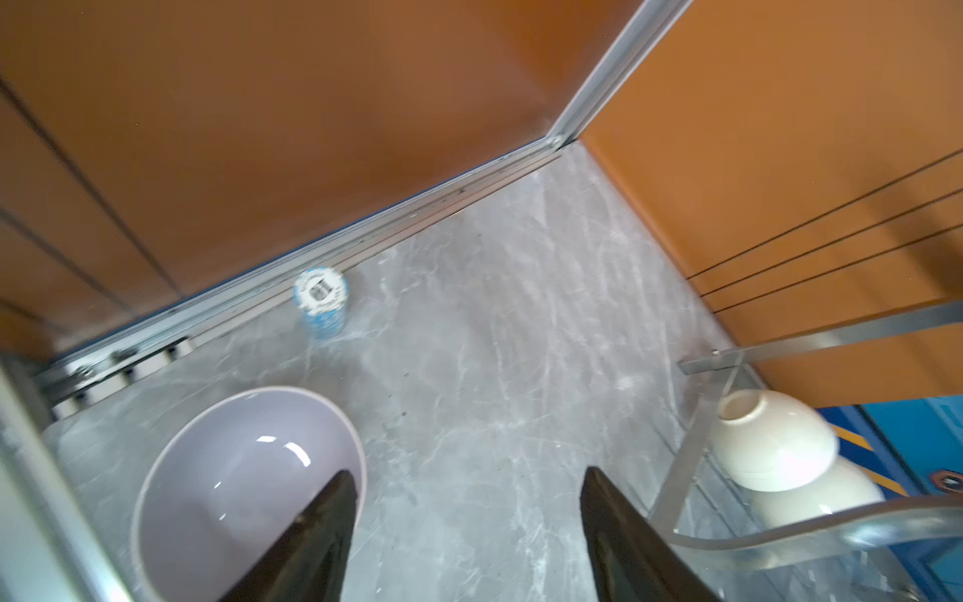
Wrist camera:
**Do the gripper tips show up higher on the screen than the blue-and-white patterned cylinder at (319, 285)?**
no

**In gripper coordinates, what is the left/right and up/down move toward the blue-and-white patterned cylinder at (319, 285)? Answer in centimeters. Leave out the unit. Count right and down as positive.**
-12.0, 2.5

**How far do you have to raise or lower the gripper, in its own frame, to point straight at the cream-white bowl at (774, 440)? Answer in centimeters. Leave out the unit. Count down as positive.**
19.5

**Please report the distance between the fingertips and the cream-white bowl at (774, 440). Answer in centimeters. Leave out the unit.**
41.4

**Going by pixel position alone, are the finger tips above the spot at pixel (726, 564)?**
yes

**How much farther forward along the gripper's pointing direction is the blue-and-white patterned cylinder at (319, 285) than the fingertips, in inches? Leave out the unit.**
7.1

